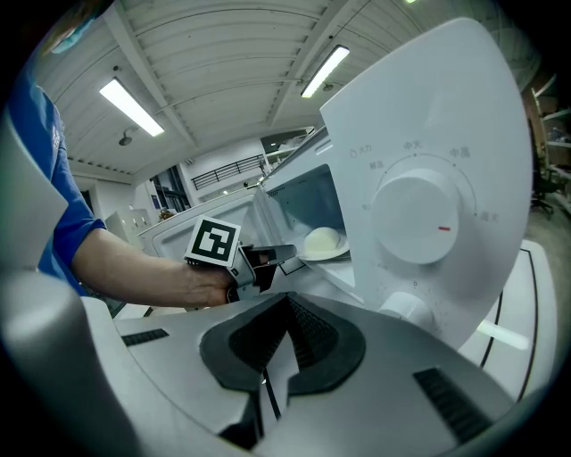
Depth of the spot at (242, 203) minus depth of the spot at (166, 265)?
8.2 inches
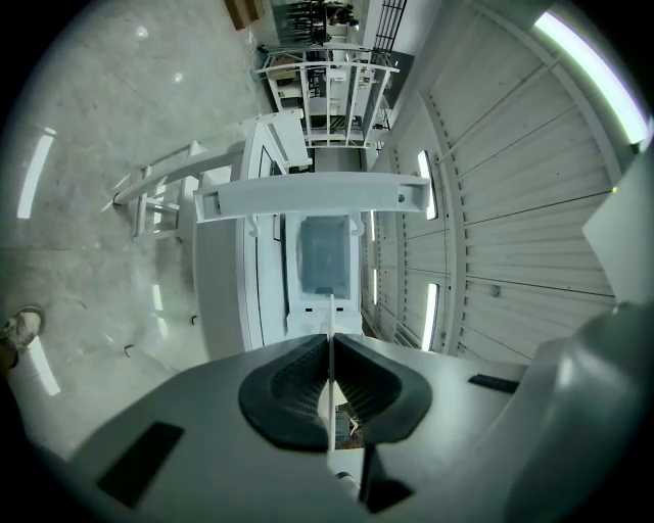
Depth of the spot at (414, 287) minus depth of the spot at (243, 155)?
118.8 inches
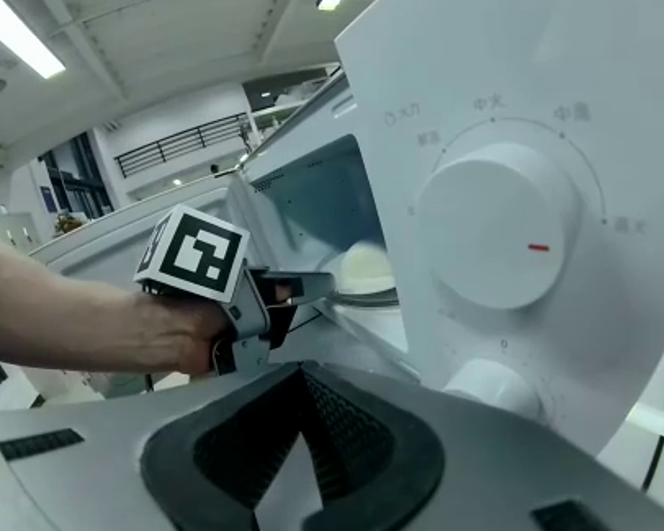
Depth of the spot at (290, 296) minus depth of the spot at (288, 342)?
-4.3 inches
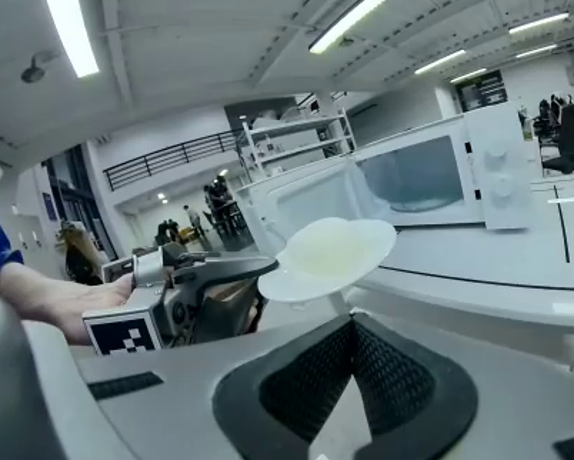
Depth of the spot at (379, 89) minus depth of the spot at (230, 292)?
161.3 inches
